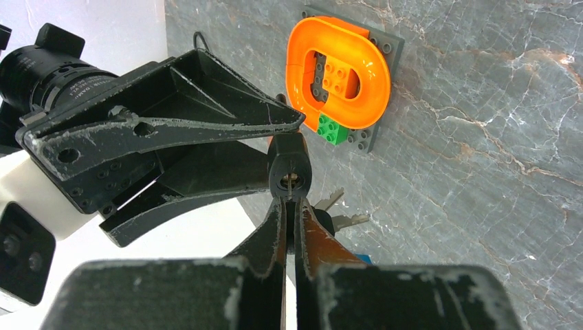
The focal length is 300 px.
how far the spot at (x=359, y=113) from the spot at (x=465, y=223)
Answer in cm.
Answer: 14.9 cm
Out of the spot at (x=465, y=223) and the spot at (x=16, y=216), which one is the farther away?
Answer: the spot at (x=465, y=223)
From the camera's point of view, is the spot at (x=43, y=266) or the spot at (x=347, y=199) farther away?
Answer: the spot at (x=347, y=199)
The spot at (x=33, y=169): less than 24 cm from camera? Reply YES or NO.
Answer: YES
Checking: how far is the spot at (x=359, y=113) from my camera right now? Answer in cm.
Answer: 30.2 cm
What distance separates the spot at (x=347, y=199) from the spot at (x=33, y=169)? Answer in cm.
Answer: 34.0 cm
